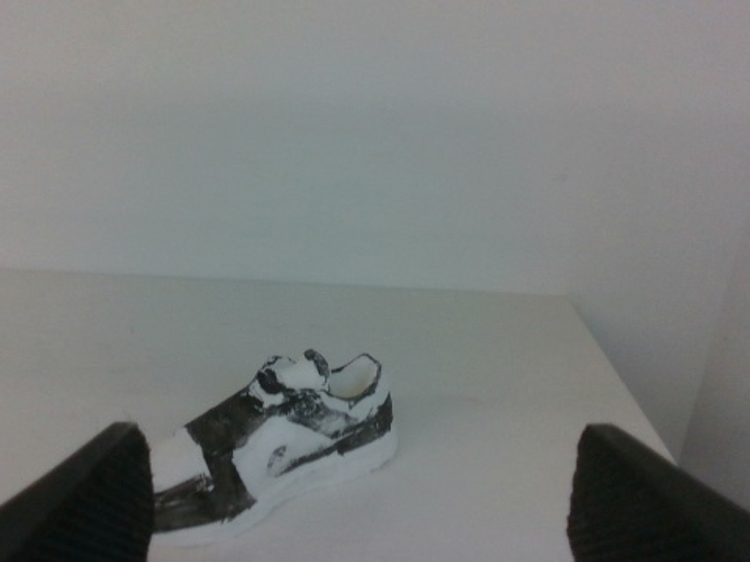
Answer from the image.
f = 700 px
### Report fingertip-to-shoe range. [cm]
24.7 cm

